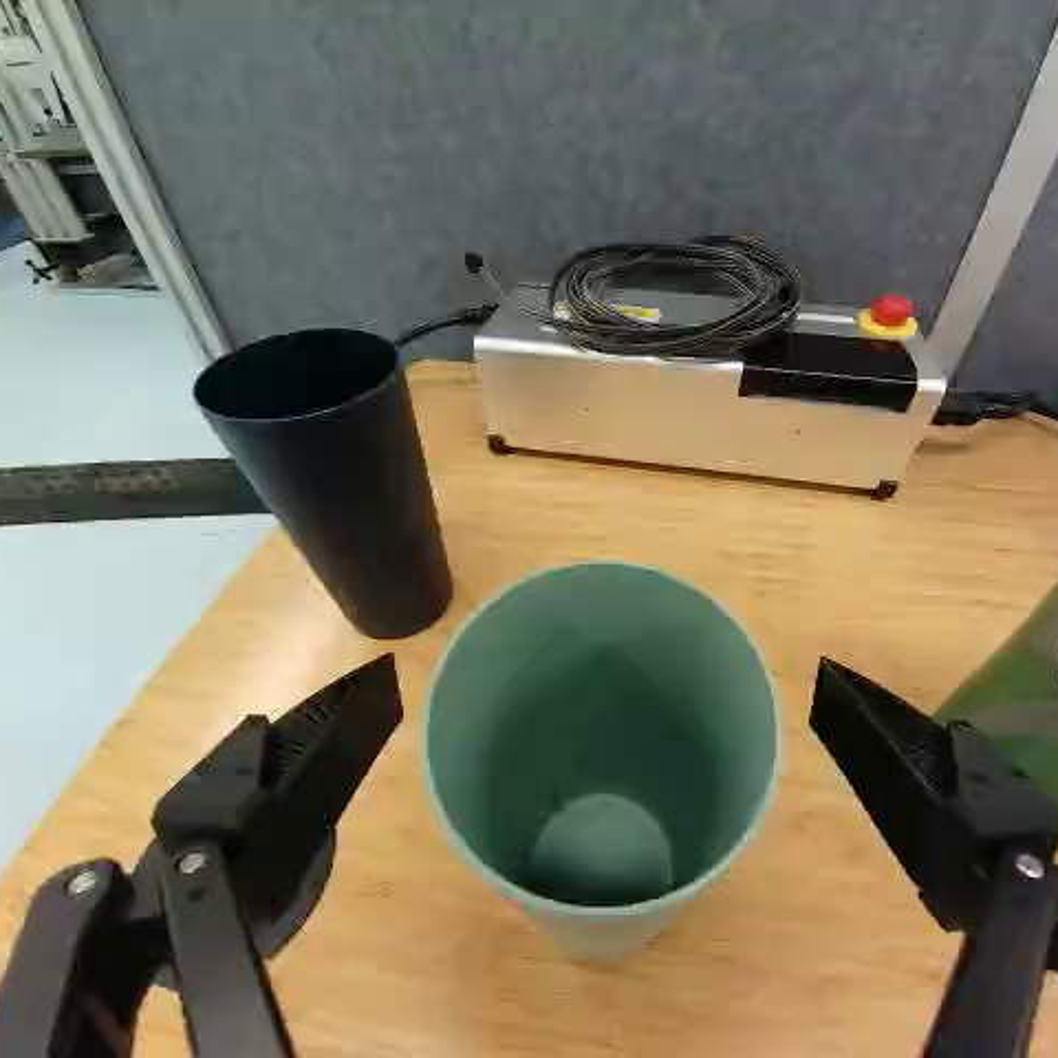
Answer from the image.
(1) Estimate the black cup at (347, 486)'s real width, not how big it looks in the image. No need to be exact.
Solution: 8 cm.
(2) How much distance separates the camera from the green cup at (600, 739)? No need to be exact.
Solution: 22 cm.
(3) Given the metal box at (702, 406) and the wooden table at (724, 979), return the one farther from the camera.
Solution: The metal box.
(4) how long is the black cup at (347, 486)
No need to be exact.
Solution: 18 cm.
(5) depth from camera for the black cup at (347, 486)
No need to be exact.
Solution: 24 cm.
